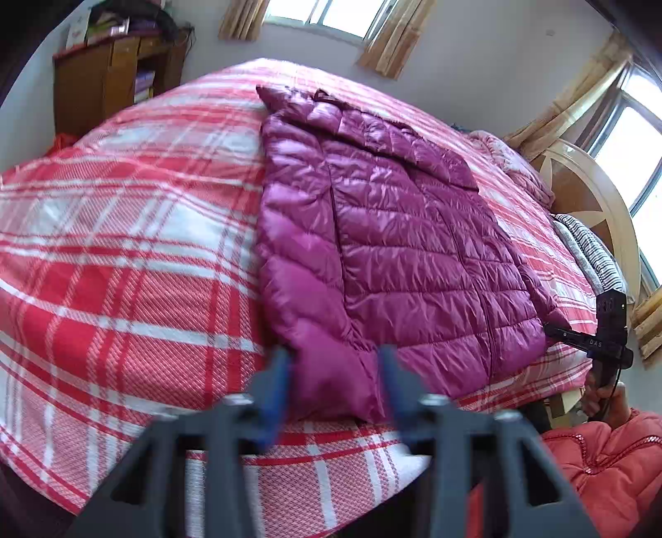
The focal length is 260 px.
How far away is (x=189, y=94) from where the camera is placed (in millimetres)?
327

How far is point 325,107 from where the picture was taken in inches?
13.62

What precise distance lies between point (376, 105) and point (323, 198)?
76.6cm

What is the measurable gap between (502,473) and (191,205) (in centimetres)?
24.8

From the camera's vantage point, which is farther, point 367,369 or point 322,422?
point 367,369

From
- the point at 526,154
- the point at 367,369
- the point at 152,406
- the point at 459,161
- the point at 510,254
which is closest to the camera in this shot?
the point at 152,406

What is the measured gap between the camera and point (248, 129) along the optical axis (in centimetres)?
30.0

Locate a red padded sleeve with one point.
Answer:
[600, 459]

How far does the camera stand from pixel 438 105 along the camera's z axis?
1819 mm

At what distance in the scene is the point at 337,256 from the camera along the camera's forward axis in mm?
216

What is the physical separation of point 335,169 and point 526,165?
5.233ft

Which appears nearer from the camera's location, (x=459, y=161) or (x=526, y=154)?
(x=459, y=161)

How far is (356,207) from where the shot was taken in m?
0.257

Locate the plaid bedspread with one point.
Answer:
[125,269]

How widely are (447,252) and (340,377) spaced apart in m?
0.207

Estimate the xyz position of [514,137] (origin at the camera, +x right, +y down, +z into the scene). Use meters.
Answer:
(1.389, -1.144, 1.327)

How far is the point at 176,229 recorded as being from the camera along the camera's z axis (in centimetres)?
15.9

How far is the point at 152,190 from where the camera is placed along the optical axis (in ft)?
0.555

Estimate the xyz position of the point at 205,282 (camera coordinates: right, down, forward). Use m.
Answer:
(-0.079, -0.003, 0.146)
